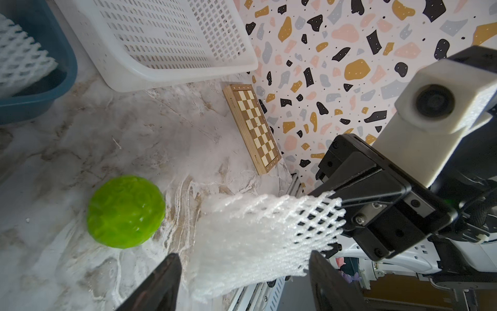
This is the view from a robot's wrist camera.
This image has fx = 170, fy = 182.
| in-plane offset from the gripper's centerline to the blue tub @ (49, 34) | left by 180 millimetres and up by 114 millimetres |
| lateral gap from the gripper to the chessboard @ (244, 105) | left by 4 millimetres |
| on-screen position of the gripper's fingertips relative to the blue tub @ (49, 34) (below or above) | below |
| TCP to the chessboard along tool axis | 420 millimetres |
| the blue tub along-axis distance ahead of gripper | 131 millimetres |
